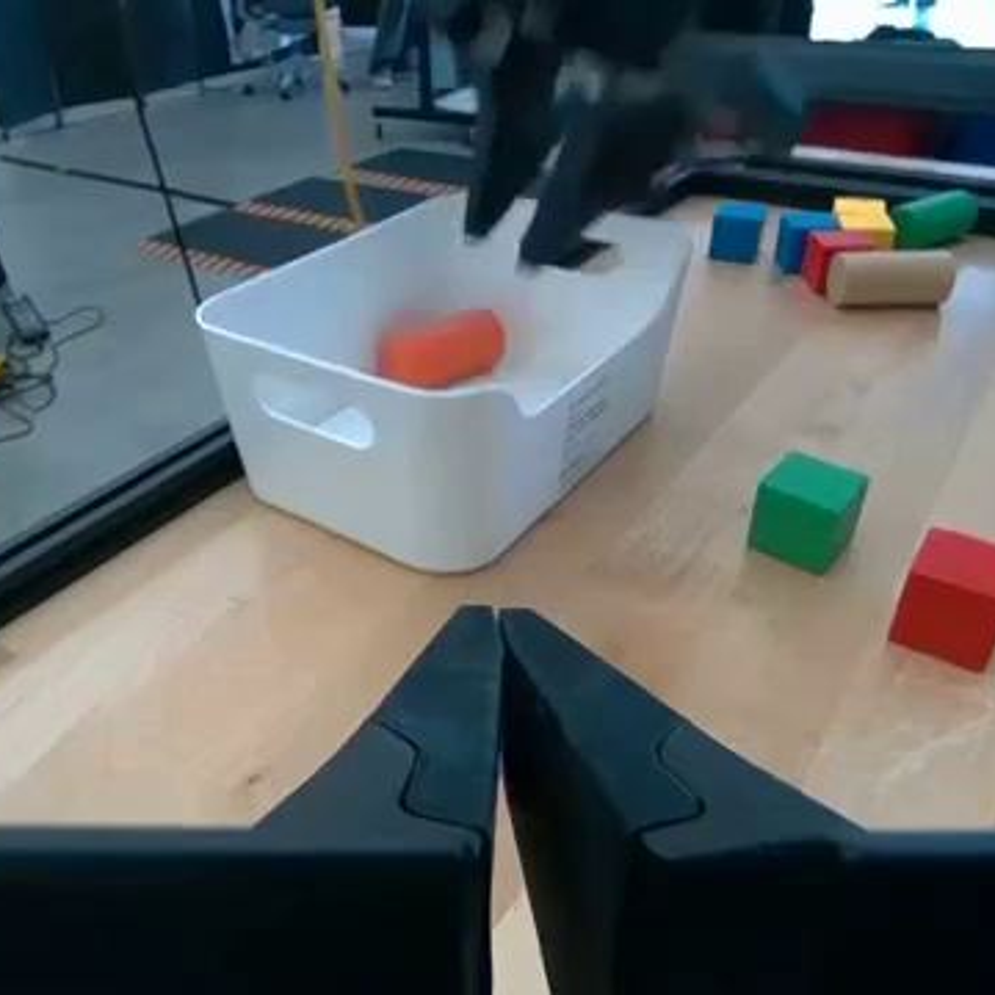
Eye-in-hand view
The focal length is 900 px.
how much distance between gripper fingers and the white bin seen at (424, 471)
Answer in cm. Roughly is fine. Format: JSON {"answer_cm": 20}
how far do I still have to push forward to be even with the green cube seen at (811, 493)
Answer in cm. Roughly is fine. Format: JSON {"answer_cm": 21}
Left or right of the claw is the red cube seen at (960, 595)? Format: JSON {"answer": "right"}
